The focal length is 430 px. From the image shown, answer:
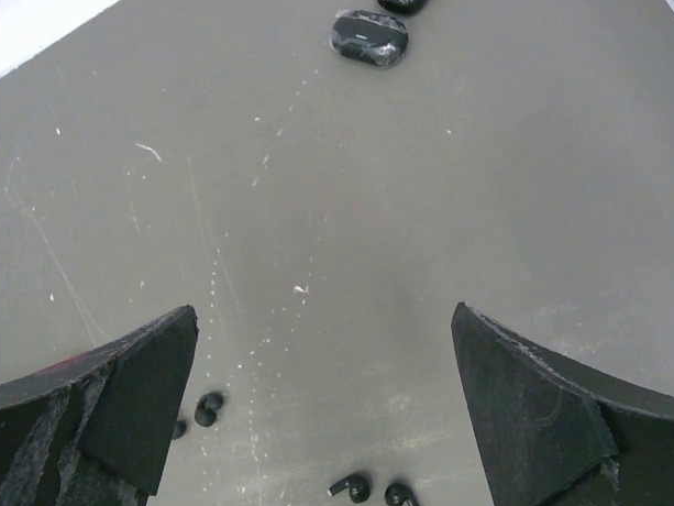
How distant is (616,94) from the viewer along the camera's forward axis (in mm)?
305

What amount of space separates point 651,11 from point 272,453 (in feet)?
1.410

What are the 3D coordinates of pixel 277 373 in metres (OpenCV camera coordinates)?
(-0.047, 0.096, 0.342)

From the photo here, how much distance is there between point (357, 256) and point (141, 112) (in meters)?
0.282

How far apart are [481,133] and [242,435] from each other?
0.301m

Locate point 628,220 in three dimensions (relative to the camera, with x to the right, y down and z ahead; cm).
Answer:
(19.6, -2.2, 28.8)

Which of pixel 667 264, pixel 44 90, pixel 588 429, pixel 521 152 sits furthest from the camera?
pixel 44 90

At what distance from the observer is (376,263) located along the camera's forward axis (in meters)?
0.335

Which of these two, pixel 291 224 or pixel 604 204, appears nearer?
pixel 604 204

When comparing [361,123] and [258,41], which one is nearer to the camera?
[361,123]

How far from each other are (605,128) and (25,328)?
551 millimetres

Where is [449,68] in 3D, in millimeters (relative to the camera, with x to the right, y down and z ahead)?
(90, -148, 347)

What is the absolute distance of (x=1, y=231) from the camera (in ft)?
1.552

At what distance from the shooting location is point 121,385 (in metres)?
0.095

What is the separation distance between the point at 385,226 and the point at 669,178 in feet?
0.634

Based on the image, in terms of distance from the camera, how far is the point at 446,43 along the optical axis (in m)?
0.352

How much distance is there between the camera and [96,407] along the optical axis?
0.279 ft

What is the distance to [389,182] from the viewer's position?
1.130ft

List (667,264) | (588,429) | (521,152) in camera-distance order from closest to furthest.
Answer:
(588,429)
(667,264)
(521,152)

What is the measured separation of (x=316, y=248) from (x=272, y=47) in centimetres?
20.1

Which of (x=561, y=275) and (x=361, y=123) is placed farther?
(x=361, y=123)

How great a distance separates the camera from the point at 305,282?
35.0 cm

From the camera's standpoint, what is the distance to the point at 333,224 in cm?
35.2
